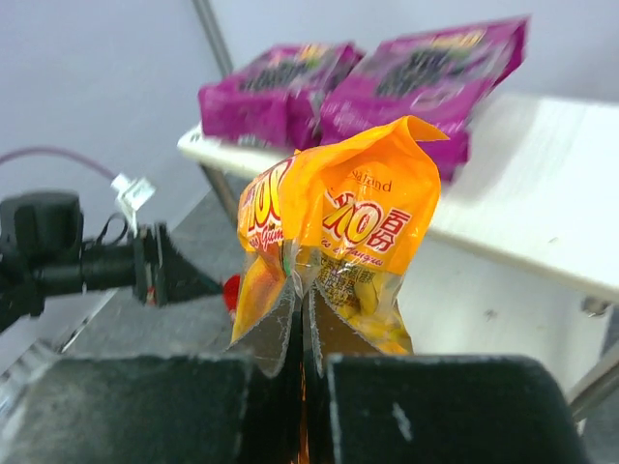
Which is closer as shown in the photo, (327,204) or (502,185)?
(327,204)

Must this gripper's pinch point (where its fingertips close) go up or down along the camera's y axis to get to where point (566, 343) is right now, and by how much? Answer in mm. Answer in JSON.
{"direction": "down", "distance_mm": 121}

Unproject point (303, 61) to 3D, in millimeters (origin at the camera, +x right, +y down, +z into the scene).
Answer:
(-5, -182, 400)

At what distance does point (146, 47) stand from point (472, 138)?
0.71 metres

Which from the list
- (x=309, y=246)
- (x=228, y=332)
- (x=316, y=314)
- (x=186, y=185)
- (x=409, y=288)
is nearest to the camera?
(x=316, y=314)

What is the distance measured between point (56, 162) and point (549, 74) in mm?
871

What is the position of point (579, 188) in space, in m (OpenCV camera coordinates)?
(0.207, -0.034, 0.284)

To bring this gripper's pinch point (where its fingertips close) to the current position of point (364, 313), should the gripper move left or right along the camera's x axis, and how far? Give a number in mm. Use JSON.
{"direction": "right", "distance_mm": 26}

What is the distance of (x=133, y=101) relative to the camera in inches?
30.89

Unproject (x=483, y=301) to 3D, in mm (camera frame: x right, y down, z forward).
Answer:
(252, 98, 540)

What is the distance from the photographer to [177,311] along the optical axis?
726 millimetres

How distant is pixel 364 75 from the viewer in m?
0.35

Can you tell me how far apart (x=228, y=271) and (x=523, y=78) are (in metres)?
0.64

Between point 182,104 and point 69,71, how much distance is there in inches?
10.05

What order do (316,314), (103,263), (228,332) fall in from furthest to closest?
(228,332), (103,263), (316,314)

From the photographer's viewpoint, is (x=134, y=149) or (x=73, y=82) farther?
(x=134, y=149)

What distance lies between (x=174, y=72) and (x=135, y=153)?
203mm

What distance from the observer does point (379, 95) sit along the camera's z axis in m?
0.33

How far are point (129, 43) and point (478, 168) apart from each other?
72.9 centimetres

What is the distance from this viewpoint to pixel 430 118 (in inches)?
11.24

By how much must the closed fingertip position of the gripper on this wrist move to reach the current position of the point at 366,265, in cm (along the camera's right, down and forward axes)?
(2.5, -0.8, 0.4)

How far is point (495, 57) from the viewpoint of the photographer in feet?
0.98

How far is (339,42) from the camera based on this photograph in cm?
75.2

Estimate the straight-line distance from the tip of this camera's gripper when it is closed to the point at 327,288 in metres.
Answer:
0.01

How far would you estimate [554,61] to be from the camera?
588mm

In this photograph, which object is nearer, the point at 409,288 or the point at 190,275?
the point at 190,275

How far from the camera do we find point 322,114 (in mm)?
331
